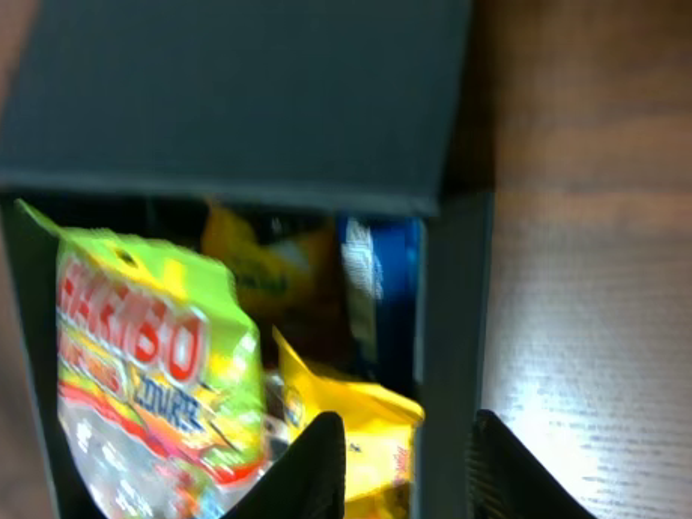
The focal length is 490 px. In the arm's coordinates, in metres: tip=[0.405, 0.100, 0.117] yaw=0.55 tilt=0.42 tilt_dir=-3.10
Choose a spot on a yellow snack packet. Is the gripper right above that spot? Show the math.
Yellow snack packet: at (382, 415)
Going straight down, the gripper lands at: (509, 286)
Error right in the picture ≈ -0.026 m
Error up in the picture ≈ -0.026 m
Picture right, in the arm's axes = (cos(yaw), sin(yaw)) = (cos(0.55), sin(0.55)) = (0.853, 0.523)
Picture up, in the arm's axes = (-sin(yaw), cos(yaw)) = (-0.523, 0.853)
Move = error right * picture right + error up * picture up = -0.026 * (0.853, 0.523) + (-0.026) * (-0.523, 0.853) = (-0.009, -0.036) m
Target = tip + move = (0.405, 0.100) + (-0.009, -0.036) = (0.396, 0.064) m
Distance to move = sqrt((-0.009)^2 + (-0.036)^2) = 0.037 m
Lined up (within 0.02 m)? 0.037 >= 0.02, so no
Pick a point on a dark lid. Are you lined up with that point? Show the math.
Dark lid: at (273, 103)
Going straight down, the gripper lands at: (509, 286)
Error right in the picture ≈ -0.065 m
Error up in the picture ≈ 0.072 m
Picture right, in the arm's axes = (cos(yaw), sin(yaw)) = (cos(0.55), sin(0.55)) = (0.853, 0.523)
Picture up, in the arm's axes = (-sin(yaw), cos(yaw)) = (-0.523, 0.853)
Move = error right * picture right + error up * picture up = -0.065 * (0.853, 0.523) + 0.072 * (-0.523, 0.853) = (-0.093, 0.027) m
Target = tip + move = (0.405, 0.100) + (-0.093, 0.027) = (0.312, 0.127) m
Distance to move = sqrt((-0.093)^2 + 0.027^2) = 0.097 m
Lined up (within 0.02 m)? 0.097 >= 0.02, so no
